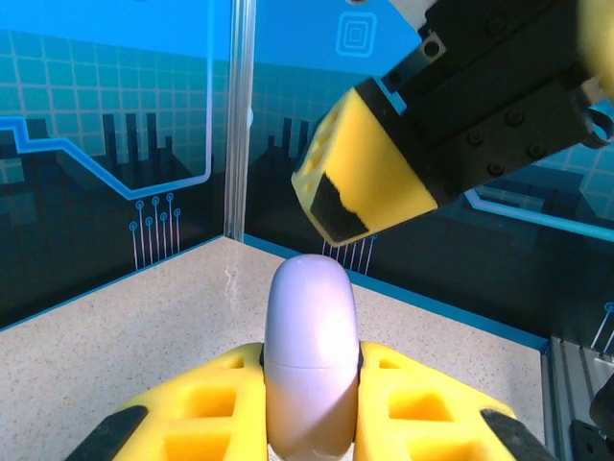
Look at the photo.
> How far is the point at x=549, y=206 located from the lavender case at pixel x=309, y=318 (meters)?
0.686 meters
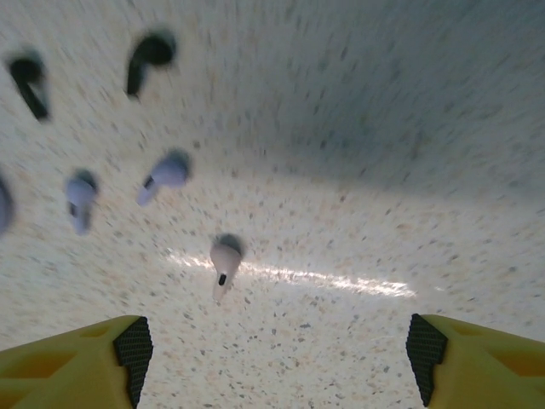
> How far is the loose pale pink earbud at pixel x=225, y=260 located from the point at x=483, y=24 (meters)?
0.151 meters
